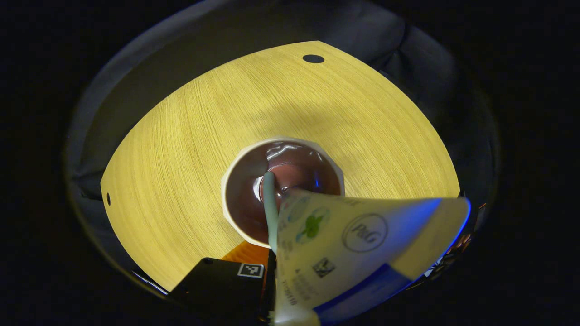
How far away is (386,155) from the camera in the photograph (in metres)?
0.232

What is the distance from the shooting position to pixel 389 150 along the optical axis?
23.4 centimetres

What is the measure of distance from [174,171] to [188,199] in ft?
0.238

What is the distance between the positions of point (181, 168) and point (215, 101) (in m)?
0.170

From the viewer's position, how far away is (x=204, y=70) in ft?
0.877

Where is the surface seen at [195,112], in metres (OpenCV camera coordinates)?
(-0.199, -0.134, 0.243)

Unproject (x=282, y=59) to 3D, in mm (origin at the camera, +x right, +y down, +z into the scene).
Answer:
(-13, -310, 271)

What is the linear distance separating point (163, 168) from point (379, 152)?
435 millimetres

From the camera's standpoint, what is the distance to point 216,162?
22.7 centimetres

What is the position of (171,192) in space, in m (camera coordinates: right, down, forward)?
(-0.230, 0.058, 0.215)

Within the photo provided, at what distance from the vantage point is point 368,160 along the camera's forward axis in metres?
0.230

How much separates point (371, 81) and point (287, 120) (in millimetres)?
272

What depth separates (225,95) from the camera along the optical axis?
0.820ft

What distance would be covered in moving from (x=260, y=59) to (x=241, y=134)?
254 millimetres

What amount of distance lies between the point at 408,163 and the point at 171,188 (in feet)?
1.606

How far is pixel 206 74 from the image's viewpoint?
0.867 feet

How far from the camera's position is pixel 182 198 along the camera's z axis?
0.214 metres

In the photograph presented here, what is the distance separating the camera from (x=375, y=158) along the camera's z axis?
23.1cm
